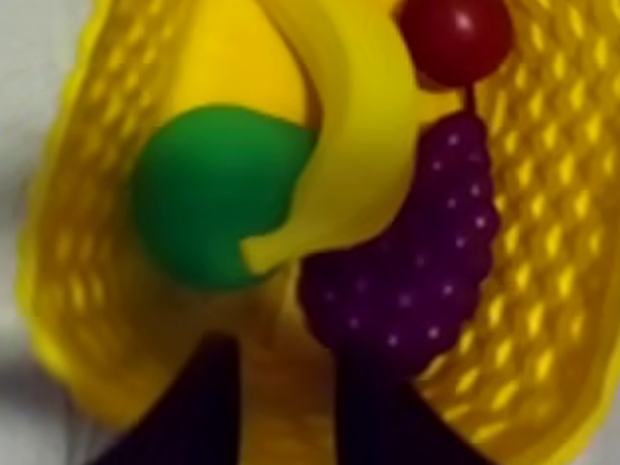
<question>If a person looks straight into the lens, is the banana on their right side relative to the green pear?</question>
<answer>no</answer>
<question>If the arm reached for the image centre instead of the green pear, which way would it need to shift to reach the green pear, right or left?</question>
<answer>left</answer>
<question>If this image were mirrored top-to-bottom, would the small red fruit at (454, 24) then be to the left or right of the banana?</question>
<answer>right</answer>
